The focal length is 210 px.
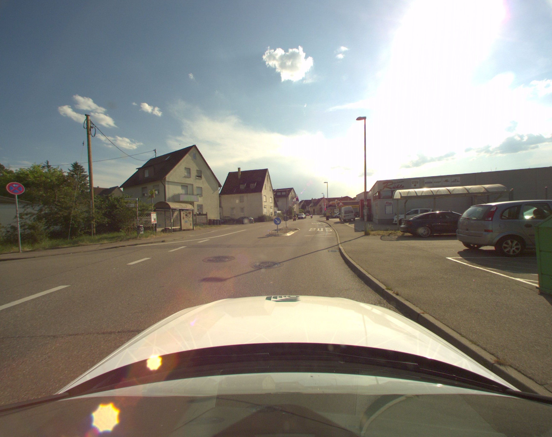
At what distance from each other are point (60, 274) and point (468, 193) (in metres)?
19.6

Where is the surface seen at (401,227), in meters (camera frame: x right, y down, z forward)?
(7.42, 0.65, 12.55)

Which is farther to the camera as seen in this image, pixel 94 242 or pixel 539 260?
pixel 94 242

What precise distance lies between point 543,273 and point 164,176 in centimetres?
3123

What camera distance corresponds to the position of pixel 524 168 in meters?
18.5

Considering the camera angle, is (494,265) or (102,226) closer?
(494,265)

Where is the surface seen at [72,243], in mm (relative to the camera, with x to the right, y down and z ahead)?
(-12357, 1547, 12337)

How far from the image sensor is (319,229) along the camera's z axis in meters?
22.3

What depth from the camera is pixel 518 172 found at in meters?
18.6

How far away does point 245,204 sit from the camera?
4748 cm

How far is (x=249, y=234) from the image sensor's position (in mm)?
17489

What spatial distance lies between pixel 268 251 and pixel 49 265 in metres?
8.13

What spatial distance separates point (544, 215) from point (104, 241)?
1791 cm

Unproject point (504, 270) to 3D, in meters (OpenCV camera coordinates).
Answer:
(5.07, 1.18, 4.66)

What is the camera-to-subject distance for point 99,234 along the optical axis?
671 inches

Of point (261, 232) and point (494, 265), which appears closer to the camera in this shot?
point (494, 265)

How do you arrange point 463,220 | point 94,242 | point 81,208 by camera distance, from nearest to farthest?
point 463,220
point 94,242
point 81,208

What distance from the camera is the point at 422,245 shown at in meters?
8.67

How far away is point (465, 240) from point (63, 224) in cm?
2220

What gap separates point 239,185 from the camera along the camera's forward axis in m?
49.3

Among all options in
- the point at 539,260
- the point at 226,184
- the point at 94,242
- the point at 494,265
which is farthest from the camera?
the point at 226,184

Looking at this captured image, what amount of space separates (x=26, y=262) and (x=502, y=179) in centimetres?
3299

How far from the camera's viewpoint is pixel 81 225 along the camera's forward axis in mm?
14546
